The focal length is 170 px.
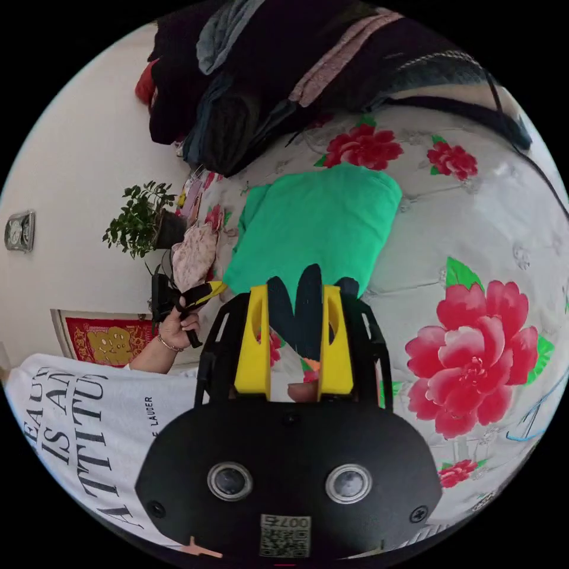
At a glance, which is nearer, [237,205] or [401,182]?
[401,182]

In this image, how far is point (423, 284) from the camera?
0.479 feet

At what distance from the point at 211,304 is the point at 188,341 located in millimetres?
164

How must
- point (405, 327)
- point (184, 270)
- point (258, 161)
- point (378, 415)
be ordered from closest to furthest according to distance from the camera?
point (378, 415) → point (405, 327) → point (258, 161) → point (184, 270)

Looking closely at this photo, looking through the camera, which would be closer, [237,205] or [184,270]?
[237,205]

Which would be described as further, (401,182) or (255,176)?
(255,176)

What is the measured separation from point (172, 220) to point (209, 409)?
885mm

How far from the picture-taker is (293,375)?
0.253 m

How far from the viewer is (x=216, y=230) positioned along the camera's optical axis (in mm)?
482

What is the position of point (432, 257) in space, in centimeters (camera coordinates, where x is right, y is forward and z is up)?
(16.4, 14.0, 3.6)

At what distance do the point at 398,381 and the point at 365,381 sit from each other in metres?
0.151

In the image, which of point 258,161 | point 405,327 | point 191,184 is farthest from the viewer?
point 191,184

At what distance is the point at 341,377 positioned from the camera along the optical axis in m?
0.061

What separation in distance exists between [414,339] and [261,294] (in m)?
0.170

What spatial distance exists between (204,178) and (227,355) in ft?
3.250

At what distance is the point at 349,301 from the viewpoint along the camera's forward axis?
9.7 cm

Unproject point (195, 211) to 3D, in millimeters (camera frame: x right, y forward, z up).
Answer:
(-438, 694, 380)

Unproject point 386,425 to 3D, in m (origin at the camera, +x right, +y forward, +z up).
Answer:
(0.034, 0.038, -0.045)

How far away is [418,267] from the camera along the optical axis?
0.151 m

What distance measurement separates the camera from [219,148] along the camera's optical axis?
0.327 m

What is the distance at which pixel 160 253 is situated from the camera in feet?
3.171

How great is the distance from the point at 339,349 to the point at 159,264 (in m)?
1.189

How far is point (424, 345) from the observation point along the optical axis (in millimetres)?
137
